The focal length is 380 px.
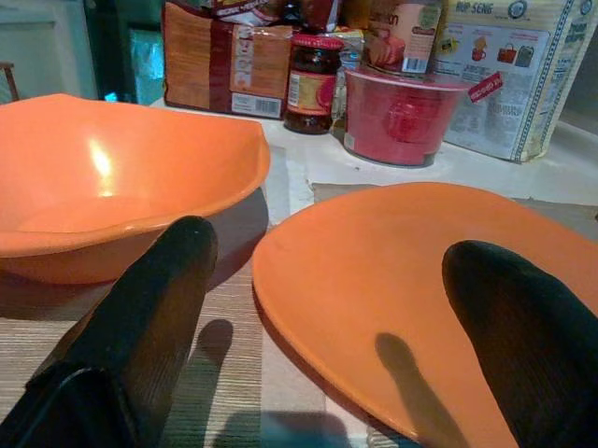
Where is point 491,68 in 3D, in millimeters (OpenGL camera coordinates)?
(211, 175, -424)

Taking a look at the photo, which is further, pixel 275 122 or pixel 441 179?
pixel 275 122

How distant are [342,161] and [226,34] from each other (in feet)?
0.729

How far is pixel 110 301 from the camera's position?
0.065m

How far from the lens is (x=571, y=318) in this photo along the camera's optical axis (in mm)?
64

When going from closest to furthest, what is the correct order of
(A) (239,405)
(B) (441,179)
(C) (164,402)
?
(C) (164,402) < (A) (239,405) < (B) (441,179)

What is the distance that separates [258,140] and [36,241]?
13.8cm

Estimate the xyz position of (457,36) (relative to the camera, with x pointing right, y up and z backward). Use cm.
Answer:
(17.8, 21.8, -43.8)

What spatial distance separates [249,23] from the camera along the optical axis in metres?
0.456

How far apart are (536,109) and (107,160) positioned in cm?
43.0

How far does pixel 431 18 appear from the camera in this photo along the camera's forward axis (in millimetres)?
374

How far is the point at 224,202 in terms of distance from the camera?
15.5 cm

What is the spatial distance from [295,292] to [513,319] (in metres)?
0.111

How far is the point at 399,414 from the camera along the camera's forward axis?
0.417ft

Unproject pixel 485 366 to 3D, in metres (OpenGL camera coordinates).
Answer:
(0.042, -0.033, -0.086)

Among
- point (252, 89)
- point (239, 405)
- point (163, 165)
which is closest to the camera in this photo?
point (239, 405)

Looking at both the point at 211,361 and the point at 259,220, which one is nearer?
the point at 211,361

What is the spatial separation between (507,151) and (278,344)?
402mm

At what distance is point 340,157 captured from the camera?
40.7 cm

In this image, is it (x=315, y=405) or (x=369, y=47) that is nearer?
(x=315, y=405)

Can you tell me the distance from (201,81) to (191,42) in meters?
0.047

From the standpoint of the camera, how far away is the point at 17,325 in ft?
0.521

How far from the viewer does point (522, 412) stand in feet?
0.237
